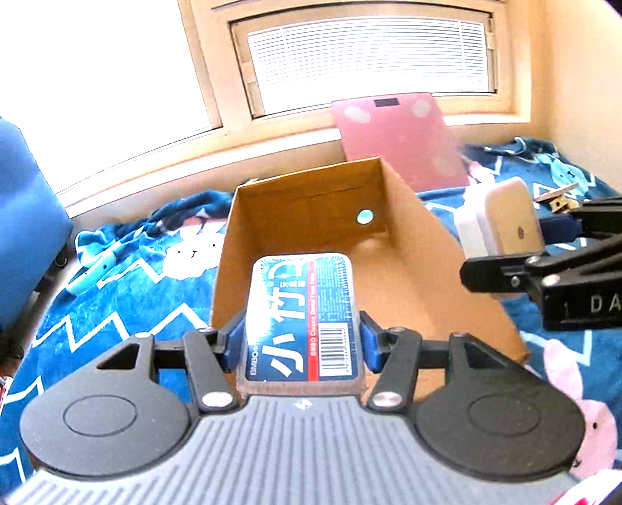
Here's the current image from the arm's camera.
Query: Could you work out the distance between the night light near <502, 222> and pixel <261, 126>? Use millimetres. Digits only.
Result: 617
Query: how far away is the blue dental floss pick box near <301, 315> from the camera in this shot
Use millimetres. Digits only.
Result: 131
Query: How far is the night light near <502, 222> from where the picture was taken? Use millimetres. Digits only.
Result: 129
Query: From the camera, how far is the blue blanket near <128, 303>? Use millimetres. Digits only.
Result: 441
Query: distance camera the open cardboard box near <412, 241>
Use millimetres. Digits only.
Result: 341
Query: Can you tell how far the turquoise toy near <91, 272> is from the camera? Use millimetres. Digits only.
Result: 501
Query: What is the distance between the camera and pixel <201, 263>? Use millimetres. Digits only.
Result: 493
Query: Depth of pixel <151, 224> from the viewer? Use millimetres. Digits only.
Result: 604
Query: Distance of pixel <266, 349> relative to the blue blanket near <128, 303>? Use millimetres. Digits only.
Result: 439
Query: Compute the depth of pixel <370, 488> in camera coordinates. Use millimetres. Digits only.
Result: 35
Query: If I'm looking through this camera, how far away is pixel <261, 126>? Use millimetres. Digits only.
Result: 645
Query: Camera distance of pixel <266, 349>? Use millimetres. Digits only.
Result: 118
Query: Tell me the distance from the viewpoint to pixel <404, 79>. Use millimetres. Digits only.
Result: 617
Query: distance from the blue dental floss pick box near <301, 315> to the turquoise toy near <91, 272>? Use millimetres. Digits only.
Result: 583
